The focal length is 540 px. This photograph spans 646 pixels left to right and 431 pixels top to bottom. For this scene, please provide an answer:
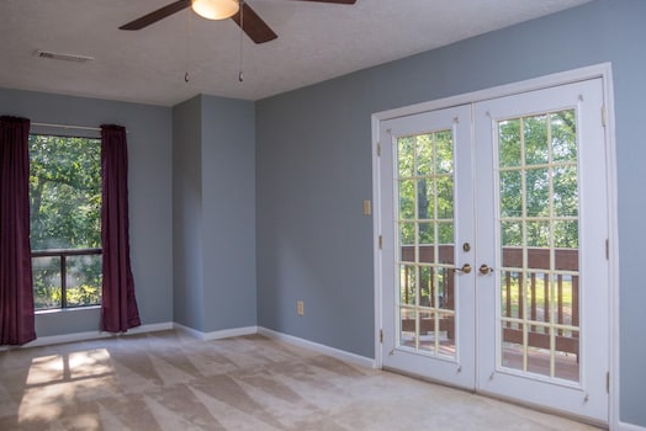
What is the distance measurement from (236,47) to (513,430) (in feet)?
10.4

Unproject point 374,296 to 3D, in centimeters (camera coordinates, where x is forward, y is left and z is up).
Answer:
(452, -43, -67)

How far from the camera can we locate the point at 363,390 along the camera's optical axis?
3.90 metres

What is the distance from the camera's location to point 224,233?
18.7 feet

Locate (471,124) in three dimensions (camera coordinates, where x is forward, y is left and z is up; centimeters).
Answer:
(380, -105, 64)

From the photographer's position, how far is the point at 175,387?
4.02 m

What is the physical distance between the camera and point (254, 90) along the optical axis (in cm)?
541

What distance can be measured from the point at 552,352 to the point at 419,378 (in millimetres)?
1109

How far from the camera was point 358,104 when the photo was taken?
15.3ft

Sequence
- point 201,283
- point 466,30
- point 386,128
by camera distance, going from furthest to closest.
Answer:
point 201,283 → point 386,128 → point 466,30

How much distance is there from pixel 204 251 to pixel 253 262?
1.95ft

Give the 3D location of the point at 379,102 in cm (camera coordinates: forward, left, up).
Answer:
(447, -47, 94)

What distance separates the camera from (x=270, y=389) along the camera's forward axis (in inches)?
155

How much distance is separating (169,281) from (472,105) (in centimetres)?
399

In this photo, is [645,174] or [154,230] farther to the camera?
[154,230]

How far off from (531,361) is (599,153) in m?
1.38

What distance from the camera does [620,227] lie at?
10.0 feet

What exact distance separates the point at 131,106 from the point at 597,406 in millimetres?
5195

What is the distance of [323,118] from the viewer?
198 inches

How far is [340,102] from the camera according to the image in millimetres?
4840

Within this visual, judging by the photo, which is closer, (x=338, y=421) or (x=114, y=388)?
(x=338, y=421)

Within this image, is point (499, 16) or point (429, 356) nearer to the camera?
point (499, 16)

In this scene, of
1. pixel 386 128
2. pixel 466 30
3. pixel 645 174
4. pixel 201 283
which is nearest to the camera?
pixel 645 174
